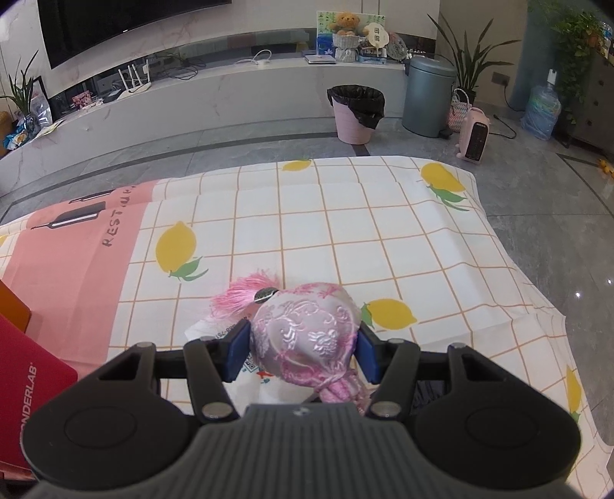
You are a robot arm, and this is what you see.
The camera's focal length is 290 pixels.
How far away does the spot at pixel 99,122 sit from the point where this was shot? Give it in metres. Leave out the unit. 1.183
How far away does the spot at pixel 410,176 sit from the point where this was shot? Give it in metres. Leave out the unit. 0.344
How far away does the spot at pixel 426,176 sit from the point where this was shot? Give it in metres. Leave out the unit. 0.349
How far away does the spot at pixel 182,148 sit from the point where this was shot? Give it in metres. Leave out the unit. 1.259
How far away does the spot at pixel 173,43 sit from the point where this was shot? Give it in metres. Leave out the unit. 1.148
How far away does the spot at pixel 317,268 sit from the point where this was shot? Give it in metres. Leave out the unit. 0.259
